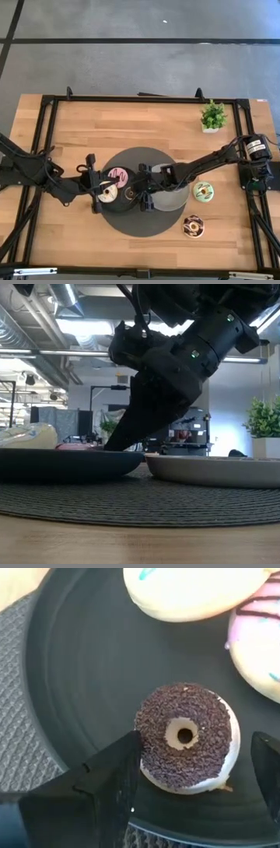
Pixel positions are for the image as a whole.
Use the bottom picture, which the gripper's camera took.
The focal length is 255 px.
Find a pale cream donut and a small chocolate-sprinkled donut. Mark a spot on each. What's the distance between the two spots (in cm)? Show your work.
Pale cream donut: at (193, 587), depth: about 11.4 cm
Small chocolate-sprinkled donut: at (187, 747), depth: about 10.4 cm
Difference across the image: about 7.0 cm
Depth difference = 11.4 - 10.4 = 1.0 cm
Straight-line distance = sqrt(difference across the image^2 + depth difference^2) = sqrt(7.0^2 + 1.0^2) = 7.1 cm
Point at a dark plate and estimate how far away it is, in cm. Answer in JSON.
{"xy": [72, 685], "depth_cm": 13.7}
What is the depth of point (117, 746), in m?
0.090
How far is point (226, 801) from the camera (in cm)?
11.6
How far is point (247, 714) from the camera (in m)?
0.137
